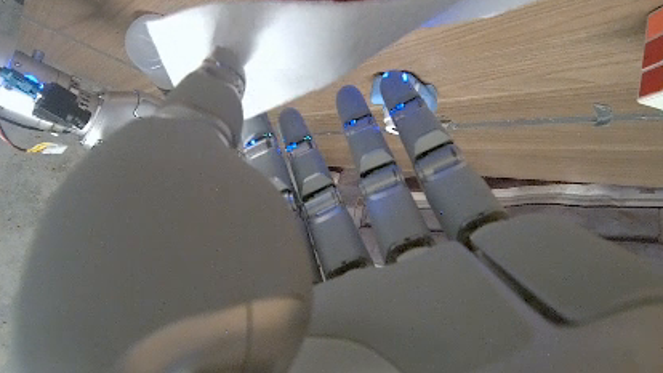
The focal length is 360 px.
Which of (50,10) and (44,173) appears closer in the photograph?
(50,10)

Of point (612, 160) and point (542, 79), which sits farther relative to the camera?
point (612, 160)

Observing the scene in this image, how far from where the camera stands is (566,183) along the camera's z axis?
0.653 m

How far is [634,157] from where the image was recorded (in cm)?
48.3

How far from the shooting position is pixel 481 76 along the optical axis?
14.49 inches

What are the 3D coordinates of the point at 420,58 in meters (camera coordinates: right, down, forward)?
(0.085, -0.116, 0.357)

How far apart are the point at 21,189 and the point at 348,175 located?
0.697 m

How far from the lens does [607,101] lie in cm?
36.4

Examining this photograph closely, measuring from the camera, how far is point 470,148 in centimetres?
59.5

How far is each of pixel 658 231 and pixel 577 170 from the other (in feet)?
0.415

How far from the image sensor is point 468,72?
36.7cm

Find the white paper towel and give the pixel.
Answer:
[322,18]

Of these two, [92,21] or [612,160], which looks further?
[612,160]

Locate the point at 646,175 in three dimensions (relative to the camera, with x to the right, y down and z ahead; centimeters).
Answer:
(43.1, -1.5, 53.6)

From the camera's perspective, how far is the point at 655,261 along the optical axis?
552mm

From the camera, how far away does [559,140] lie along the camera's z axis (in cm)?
48.0

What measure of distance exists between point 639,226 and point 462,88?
38.9cm

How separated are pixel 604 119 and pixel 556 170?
0.232 meters
